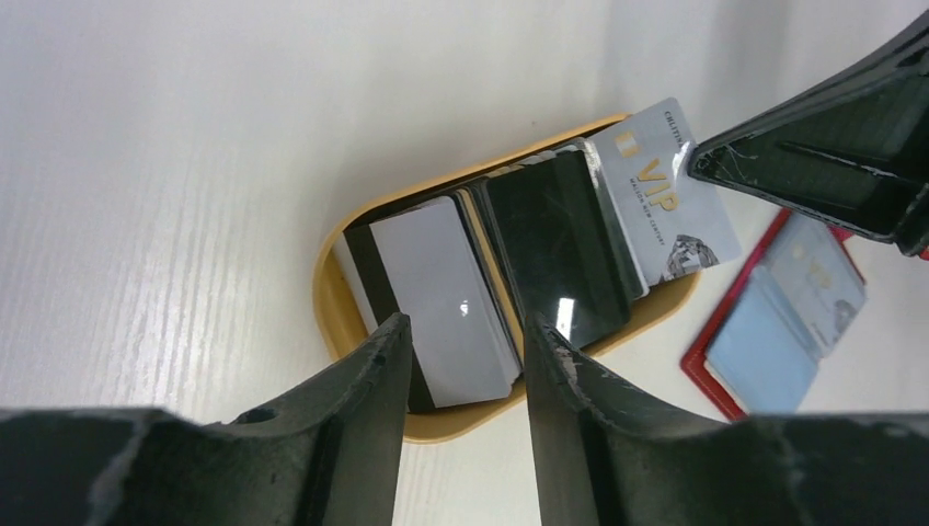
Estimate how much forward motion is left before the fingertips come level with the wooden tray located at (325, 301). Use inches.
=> 0.9 inches
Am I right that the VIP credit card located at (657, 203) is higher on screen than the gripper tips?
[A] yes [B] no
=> A
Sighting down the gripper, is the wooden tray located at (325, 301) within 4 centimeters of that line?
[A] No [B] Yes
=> A
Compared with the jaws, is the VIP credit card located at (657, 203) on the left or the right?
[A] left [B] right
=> B
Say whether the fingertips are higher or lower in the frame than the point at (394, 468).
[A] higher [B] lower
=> A
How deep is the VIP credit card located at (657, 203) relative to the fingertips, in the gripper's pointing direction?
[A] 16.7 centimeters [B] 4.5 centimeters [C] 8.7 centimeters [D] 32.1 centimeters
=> C
